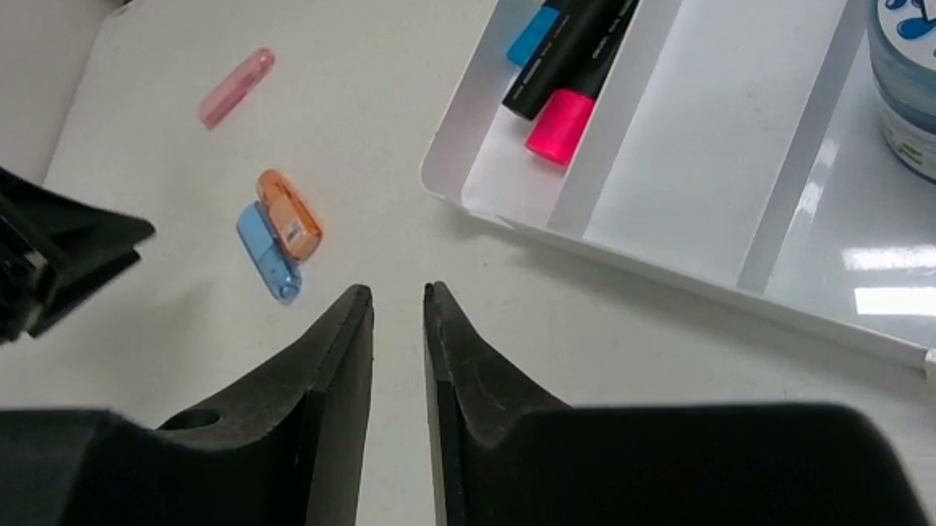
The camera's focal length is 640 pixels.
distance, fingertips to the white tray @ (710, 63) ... 211 mm.
